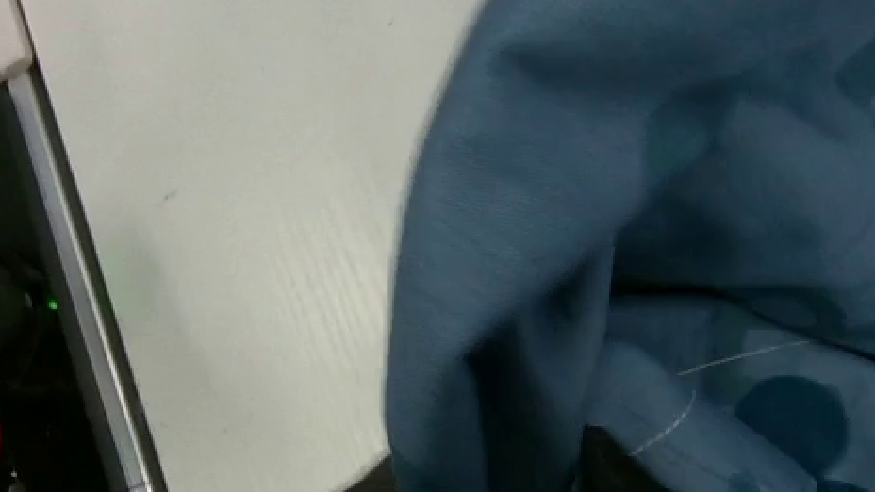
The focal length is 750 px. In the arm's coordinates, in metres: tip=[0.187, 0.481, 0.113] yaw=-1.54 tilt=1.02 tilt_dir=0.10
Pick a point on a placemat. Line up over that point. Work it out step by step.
Placemat: pixel (760, 168)
Going straight down, the gripper lands at: (508, 438)
Error right in the image: about 0.061 m
Error up in the image: about 0.070 m
Image right, in the arm's axes = (cos(yaw), sin(yaw)) = (cos(-1.54), sin(-1.54)) = (0.031, -1.000)
Image up, in the arm's axes = (-sin(yaw), cos(yaw)) = (1.000, 0.031)
Move = error right * image right + error up * image up = 0.061 * (0.031, -1.000) + 0.070 * (1.000, 0.031) = (0.072, -0.059) m
New position = tip + move = (0.187, 0.481) + (0.072, -0.059) = (0.259, 0.422) m
Length of the move = sqrt(0.072^2 + (-0.059)^2) = 0.093 m
Lined up before moving (within 0.02 m)? 0.093 >= 0.02, so no
